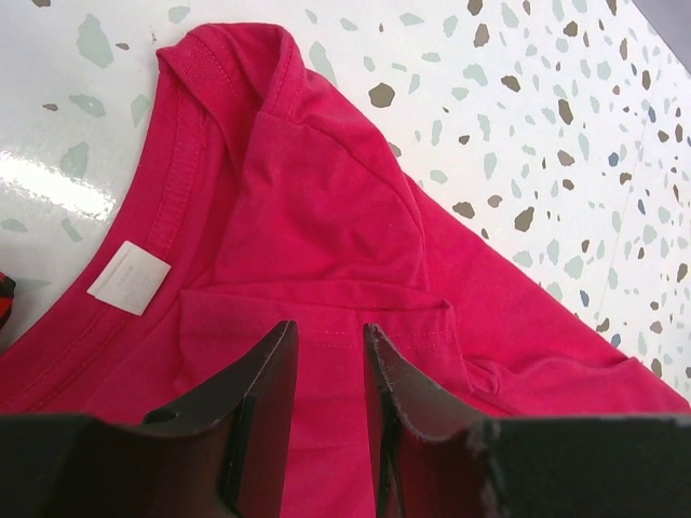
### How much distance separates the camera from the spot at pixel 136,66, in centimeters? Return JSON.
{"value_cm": 19.1}

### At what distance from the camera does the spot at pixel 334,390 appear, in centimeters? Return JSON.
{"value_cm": 22.3}

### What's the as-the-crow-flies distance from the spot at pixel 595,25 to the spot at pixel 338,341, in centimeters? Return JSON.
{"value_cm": 35.4}

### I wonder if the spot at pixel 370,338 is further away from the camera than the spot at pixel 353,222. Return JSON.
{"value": false}

